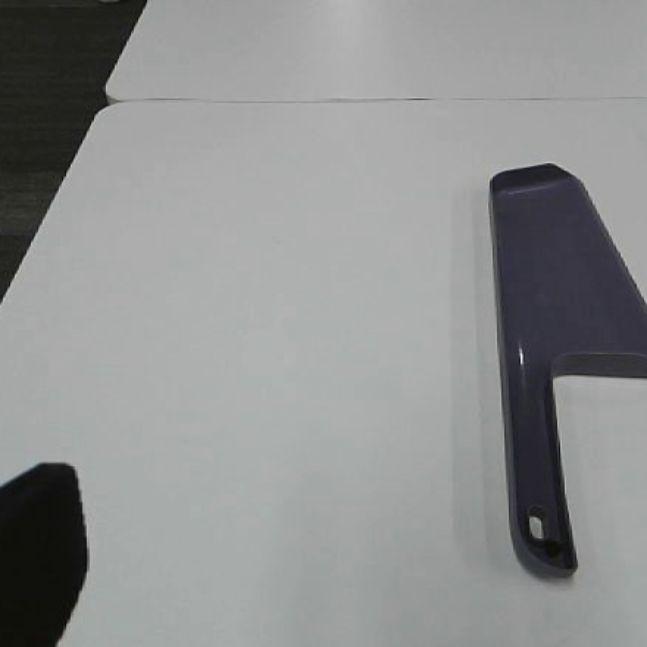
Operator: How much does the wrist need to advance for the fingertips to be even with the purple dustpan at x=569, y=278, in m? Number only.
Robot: 0.380
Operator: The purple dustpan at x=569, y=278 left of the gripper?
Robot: Nope.
